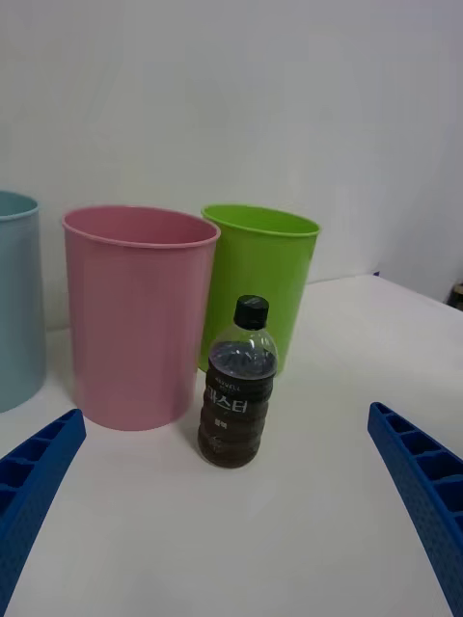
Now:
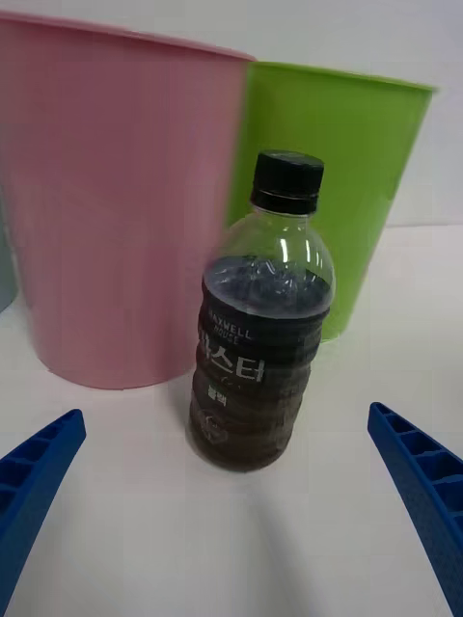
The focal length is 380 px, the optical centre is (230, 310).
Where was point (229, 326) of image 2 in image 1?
[228, 385]
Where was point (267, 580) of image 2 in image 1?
[259, 517]
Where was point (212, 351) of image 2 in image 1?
[217, 398]
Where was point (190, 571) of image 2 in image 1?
[219, 519]
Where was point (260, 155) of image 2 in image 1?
[238, 302]
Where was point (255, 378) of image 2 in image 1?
[242, 411]
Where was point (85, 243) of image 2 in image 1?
[135, 343]
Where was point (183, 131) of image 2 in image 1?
[191, 281]
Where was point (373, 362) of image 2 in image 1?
[302, 391]
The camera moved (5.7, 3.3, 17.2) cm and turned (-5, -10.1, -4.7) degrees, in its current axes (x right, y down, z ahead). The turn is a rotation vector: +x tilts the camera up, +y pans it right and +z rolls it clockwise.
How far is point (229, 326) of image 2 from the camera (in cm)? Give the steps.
Match in image 1: (228, 385)
Lens distortion: small
Corrected for the turn = (228, 385) rotated by (5, 10.1, 4.7) degrees = (290, 354)
Shift in x = 290 − 229 = 61 px
Pixels from centre = 290 − 230 = 60 px
Depth = (focal length × move right − pixels from centre × move ahead) / shift = (380 × 5.7 − 60 × 17.2) / 61 = (2166 − 1032) / 61 = 1134 / 61 = 18.6 cm
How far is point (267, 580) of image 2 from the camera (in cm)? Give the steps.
Match in image 1: (259, 517)
Lens distortion: small
Corrected for the turn = (259, 517) rotated by (5, 10.1, 4.7) degrees = (310, 485)
Shift in y = 485 − 580 = -95 px
Pixels from centre = 485 − 310 = 175 px
Depth = (focal length × move down − pixels from centre × move ahead) / shift = (380 × 3.3 − 175 × 17.2) / (-95) = (1254 − 3010) / (-95) = -1756 / (-95) = 18.5 cm
